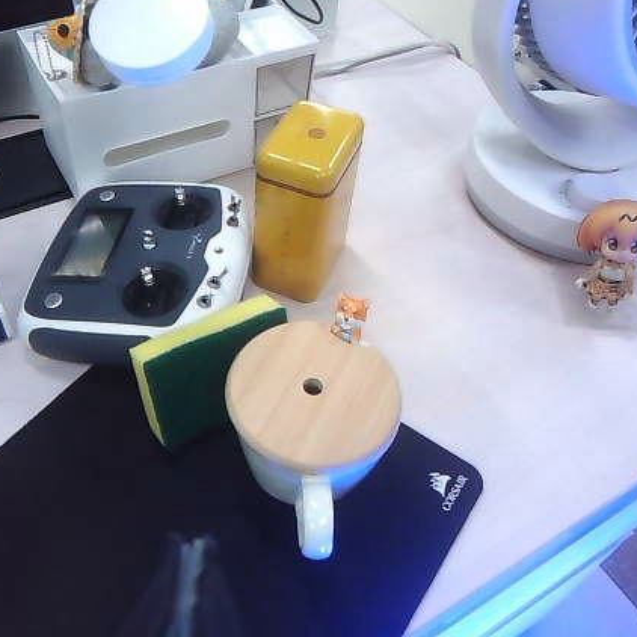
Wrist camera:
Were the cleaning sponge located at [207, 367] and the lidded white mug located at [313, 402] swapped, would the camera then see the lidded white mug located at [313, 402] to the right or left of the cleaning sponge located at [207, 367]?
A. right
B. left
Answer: B
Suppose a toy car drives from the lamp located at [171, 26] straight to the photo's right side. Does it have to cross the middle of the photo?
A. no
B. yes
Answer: B
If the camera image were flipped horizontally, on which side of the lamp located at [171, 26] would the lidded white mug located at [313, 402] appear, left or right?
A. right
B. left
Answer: B
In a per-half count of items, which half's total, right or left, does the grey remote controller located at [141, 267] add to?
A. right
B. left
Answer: B
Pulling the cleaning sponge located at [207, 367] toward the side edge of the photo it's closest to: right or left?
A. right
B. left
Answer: B
